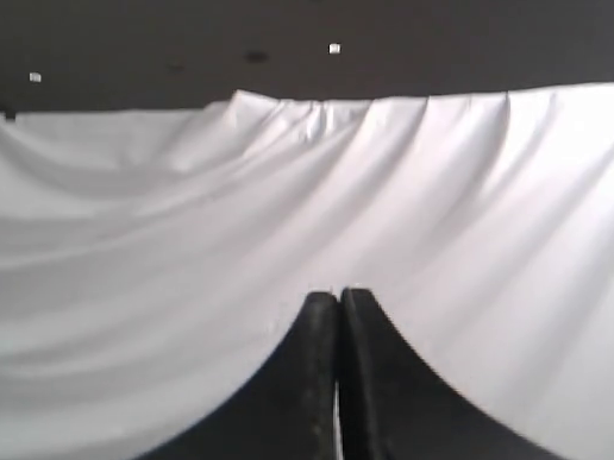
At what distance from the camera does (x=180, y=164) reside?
106.4 cm

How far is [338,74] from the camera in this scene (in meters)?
4.447

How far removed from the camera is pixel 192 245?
101.5cm

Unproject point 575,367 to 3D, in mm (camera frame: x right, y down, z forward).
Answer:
(400, 205, 875)

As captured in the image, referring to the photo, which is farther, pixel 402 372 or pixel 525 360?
pixel 525 360

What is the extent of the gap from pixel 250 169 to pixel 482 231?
42.0 cm

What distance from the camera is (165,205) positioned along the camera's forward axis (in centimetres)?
103.7

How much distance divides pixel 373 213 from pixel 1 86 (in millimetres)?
4492

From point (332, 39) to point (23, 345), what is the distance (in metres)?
3.502

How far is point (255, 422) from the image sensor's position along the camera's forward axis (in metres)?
0.070

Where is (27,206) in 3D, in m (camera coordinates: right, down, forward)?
(-0.484, -0.043, 1.051)

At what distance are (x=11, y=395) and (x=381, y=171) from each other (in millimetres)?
702

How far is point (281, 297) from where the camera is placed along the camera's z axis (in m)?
0.985

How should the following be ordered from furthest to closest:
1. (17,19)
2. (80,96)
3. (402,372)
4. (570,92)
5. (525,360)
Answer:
1. (80,96)
2. (17,19)
3. (570,92)
4. (525,360)
5. (402,372)

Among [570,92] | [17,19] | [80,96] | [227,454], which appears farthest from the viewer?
[80,96]

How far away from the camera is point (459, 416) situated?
71 mm

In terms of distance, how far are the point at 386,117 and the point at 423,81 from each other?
363.9 centimetres

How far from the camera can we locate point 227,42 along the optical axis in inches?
161.70

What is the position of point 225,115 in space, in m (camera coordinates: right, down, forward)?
(-0.152, -0.214, 1.095)

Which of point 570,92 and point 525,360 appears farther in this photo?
point 570,92

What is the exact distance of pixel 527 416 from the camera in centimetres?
87.8

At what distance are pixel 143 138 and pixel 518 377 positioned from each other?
2.545 ft

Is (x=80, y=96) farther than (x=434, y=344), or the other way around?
(x=80, y=96)
